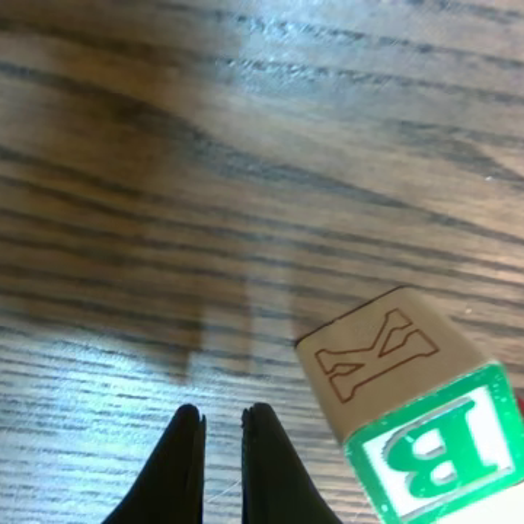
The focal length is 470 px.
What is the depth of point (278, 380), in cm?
10.9
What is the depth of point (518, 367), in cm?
11.6
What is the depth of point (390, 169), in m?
0.094
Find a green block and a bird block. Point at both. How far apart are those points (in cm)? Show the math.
Green block: pixel (437, 456), depth ≈ 8.2 cm
Bird block: pixel (417, 401), depth ≈ 7.8 cm
Difference across the image ≈ 1.2 cm
Depth difference = 8.2 − 7.8 = 0.4 cm
Straight-line distance = √(difference across the image² + depth difference²) = √(1.2² + 0.4²) = 1.3 cm
